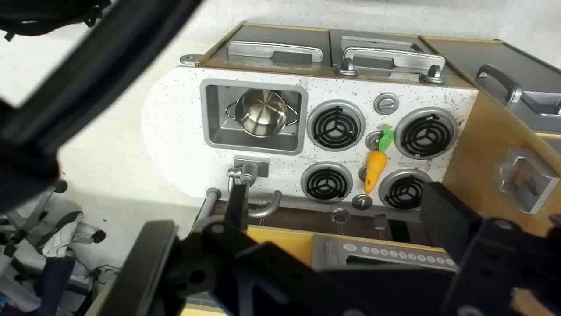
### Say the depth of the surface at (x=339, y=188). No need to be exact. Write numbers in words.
eighty-five centimetres

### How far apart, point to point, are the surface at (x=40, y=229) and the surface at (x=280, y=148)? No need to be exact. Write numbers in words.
one hundred seventy-six centimetres

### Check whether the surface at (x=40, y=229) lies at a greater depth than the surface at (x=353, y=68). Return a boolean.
true

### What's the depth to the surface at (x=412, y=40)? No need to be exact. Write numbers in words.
one hundred five centimetres

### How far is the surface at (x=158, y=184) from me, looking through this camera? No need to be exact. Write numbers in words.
one hundred sixty-eight centimetres

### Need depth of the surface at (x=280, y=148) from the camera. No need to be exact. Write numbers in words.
eighty-two centimetres

